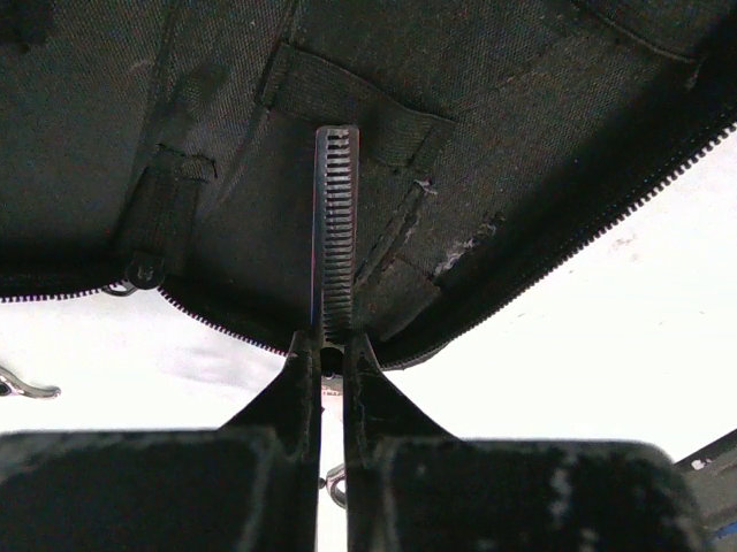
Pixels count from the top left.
Query: How far does the camera sit from the surface at (462, 327)?
[1] 3.0 in
[2] 5.8 in
[3] 1.5 in
Result: [2] 5.8 in
Query: How far does the camera sit from the surface at (681, 70)?
[1] 2.5 in
[2] 3.9 in
Result: [2] 3.9 in
Query: How far does the camera sit from the surface at (532, 39)?
[1] 0.5 in
[2] 1.9 in
[3] 3.8 in
[4] 1.0 in
Result: [3] 3.8 in
